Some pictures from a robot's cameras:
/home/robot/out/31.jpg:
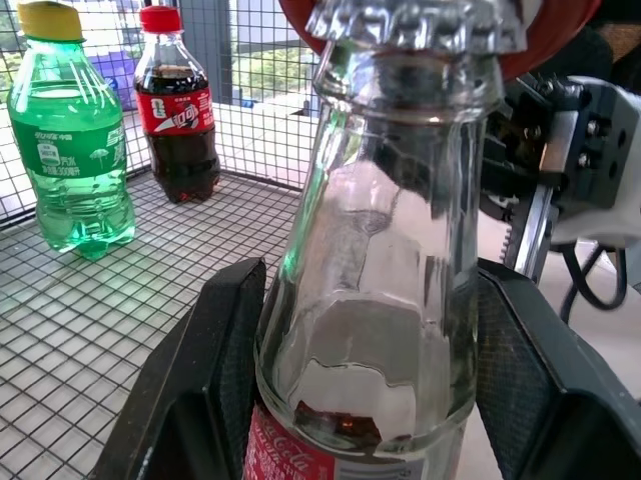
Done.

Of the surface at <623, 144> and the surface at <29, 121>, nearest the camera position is the surface at <623, 144>.
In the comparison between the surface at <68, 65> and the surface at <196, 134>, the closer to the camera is the surface at <68, 65>.
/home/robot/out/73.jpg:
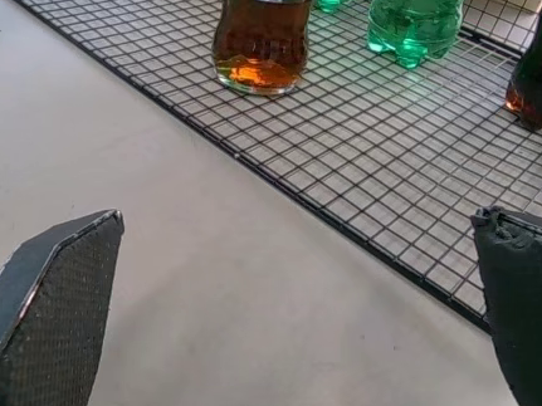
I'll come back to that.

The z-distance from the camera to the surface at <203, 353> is 15 cm.
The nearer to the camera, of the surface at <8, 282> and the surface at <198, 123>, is the surface at <8, 282>.
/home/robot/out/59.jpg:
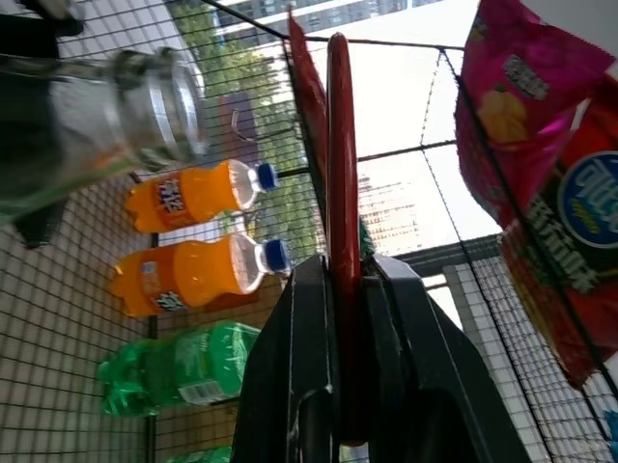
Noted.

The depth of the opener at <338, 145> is 8 cm.
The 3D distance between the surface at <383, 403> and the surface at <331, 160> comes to 5 cm.
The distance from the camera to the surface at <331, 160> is 8 cm.
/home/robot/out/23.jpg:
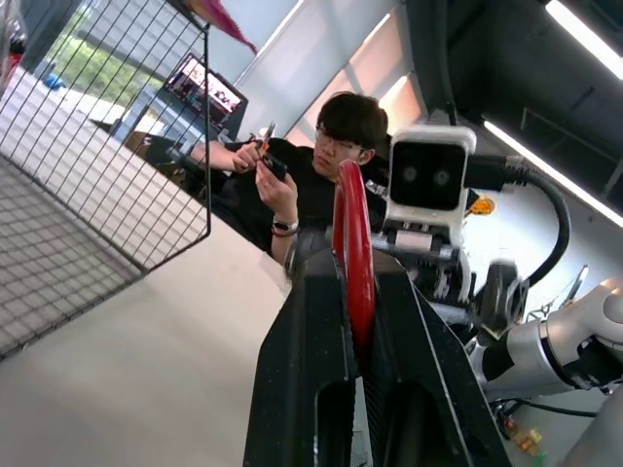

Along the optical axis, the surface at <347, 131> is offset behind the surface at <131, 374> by 75 cm.
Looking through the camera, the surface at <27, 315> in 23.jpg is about 23 cm away.
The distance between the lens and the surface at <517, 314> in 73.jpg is 9 cm.
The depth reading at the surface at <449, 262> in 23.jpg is 20 cm.
